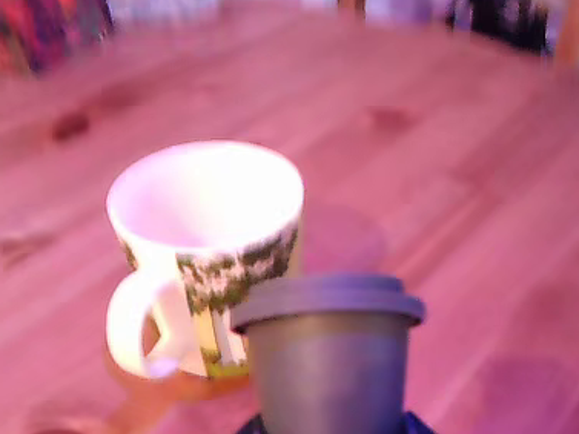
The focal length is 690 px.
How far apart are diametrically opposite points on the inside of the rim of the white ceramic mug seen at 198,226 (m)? about 0.08 m
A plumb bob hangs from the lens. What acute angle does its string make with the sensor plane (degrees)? about 36 degrees
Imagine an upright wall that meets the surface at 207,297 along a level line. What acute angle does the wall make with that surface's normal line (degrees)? about 87 degrees
